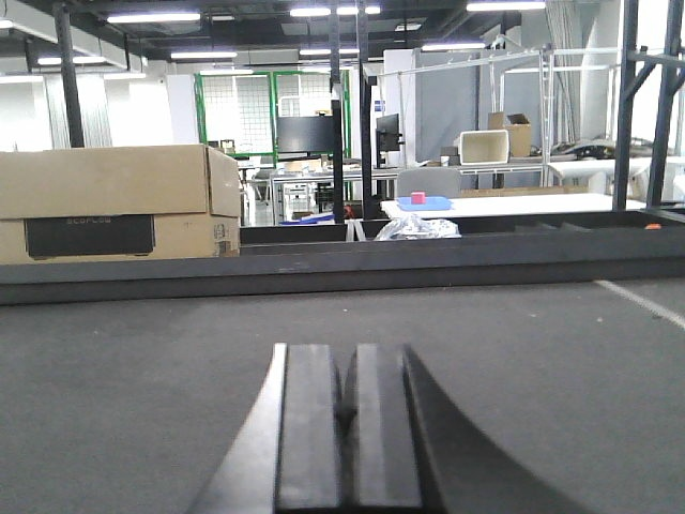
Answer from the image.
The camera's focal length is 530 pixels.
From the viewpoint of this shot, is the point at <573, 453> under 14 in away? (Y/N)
N.
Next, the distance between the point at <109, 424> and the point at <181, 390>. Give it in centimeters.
About 9.0 cm.
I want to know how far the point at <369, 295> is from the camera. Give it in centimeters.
About 96.3 cm.
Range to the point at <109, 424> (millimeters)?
About 561 mm.
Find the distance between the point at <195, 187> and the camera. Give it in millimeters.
About 1043 mm.
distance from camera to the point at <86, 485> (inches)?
About 18.1 in.
